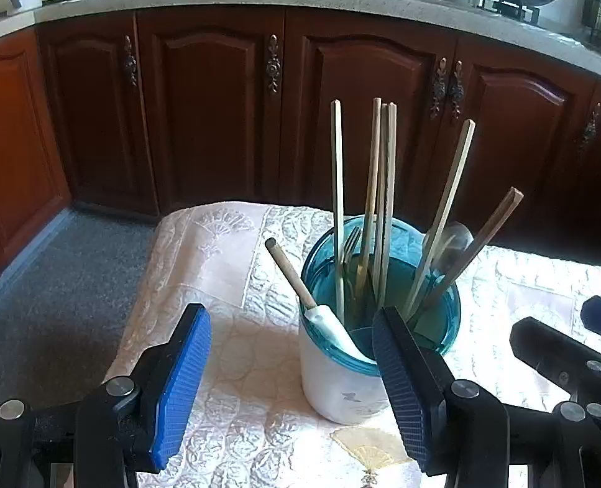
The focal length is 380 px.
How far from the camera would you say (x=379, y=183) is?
28.1 centimetres

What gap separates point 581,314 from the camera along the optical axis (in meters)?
0.164

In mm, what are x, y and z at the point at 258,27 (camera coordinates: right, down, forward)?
(-96, -502, 786)

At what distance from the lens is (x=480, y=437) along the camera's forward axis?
0.216 feet

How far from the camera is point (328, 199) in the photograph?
1.064 meters

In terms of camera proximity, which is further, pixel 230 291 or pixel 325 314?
pixel 230 291

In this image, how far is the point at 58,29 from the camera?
82.6 centimetres

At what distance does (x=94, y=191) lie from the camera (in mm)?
1202

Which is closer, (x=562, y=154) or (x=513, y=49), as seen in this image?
(x=513, y=49)

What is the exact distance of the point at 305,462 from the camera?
274 millimetres

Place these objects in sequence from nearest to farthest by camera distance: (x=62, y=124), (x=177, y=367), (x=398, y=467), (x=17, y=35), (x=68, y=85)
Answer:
(x=177, y=367), (x=398, y=467), (x=17, y=35), (x=68, y=85), (x=62, y=124)

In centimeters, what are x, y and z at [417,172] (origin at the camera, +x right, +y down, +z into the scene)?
(30.7, -18.4, 95.8)

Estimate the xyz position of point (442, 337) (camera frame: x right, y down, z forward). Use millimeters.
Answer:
(101, 67, 255)

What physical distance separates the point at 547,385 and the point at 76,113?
1.306 meters

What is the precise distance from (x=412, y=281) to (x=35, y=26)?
4.039 ft

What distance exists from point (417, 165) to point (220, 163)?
0.539 metres

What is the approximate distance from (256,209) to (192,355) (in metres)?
0.345

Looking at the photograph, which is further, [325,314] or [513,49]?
[513,49]

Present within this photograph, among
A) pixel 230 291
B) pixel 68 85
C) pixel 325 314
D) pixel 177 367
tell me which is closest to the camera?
pixel 177 367

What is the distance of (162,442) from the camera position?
71 mm

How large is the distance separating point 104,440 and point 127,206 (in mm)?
1296

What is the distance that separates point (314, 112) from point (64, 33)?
773mm

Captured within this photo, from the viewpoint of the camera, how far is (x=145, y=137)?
3.369ft
